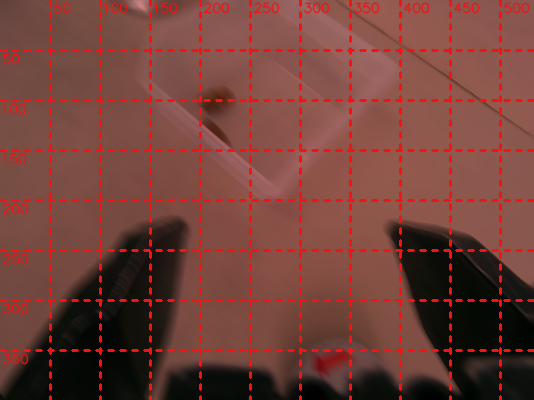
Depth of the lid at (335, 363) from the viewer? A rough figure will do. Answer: 6 in
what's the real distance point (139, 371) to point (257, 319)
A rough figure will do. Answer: 4 in
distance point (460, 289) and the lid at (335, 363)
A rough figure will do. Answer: 4 in
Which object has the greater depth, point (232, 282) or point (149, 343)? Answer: point (232, 282)
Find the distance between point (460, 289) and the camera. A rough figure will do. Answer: 3 in
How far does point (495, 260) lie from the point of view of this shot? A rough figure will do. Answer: 3 in
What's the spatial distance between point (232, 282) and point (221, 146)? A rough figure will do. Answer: 3 in
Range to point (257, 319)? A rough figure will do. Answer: 7 in
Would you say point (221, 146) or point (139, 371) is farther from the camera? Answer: point (221, 146)
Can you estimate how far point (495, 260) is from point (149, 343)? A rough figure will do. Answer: 3 in
